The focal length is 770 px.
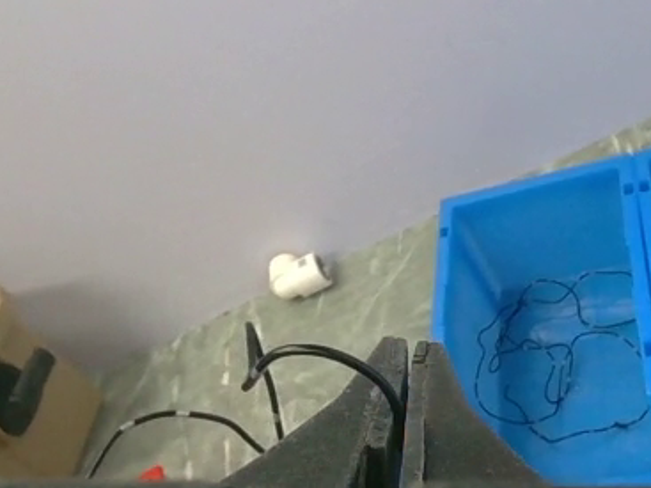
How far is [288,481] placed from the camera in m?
0.080

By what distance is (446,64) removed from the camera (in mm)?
671

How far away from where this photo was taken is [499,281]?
0.642 m

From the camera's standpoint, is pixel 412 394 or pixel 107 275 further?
pixel 107 275

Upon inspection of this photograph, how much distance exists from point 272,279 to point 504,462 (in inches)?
27.89

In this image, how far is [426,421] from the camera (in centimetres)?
9.7

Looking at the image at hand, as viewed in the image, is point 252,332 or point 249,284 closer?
point 252,332

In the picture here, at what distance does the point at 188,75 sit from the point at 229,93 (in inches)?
1.41

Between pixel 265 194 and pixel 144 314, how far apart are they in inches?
7.94

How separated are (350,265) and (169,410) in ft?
0.743

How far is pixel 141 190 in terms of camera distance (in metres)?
0.742

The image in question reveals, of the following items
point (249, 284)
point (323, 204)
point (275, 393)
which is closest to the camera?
point (275, 393)

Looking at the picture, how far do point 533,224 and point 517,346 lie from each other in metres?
0.101

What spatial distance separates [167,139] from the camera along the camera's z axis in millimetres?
709

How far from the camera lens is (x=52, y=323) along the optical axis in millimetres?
849

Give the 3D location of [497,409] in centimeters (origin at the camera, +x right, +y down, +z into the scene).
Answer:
(13.3, 12.7, 57.9)

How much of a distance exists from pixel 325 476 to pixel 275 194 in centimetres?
67.6

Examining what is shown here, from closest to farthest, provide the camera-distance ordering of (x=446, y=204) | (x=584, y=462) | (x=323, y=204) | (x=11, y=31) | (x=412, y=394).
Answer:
(x=412, y=394), (x=584, y=462), (x=446, y=204), (x=11, y=31), (x=323, y=204)

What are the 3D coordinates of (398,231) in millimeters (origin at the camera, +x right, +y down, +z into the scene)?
(76, -12, 783)

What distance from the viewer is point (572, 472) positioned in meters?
0.520

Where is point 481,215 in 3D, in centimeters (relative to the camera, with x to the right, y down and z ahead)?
(12.4, -2.2, 59.8)

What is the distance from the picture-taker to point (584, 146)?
2.398 ft

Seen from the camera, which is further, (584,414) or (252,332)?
(252,332)
